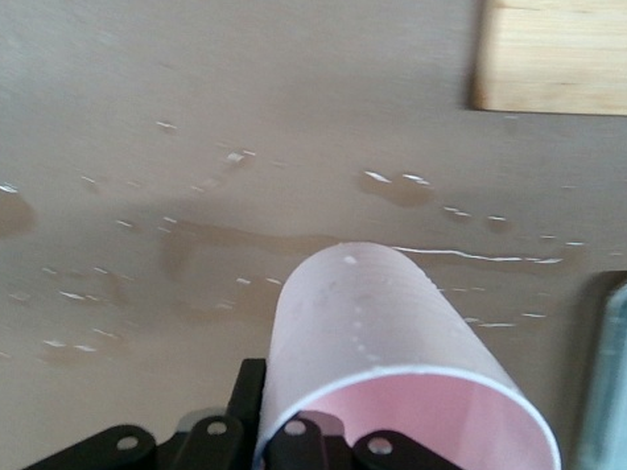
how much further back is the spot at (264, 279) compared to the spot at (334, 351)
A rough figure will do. The depth offset of the spot at (264, 279) relative to the spot at (334, 351) is 0.21 m.
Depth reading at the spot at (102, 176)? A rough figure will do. From the lens, the spot at (102, 176) is about 0.29 m away.
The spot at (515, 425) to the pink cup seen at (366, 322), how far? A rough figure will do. The real-world distance between the spot at (515, 425) and the pink cup seen at (366, 322) is approximately 0.05 m.
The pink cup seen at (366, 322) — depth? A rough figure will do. From the viewpoint of this photo, the pink cup seen at (366, 322) is 0.12 m away.
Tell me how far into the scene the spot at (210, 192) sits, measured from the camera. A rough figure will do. The range from the camera to the spot at (210, 192) is 0.30 m.
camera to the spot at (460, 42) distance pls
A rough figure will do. Measured from the camera, the spot at (460, 42) is 0.29 m away.
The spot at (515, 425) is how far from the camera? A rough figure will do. The depth at the spot at (515, 425) is 0.13 m.
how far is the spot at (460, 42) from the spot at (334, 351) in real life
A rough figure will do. A straight line from the spot at (334, 351) to the spot at (460, 42) would be 0.23 m long.
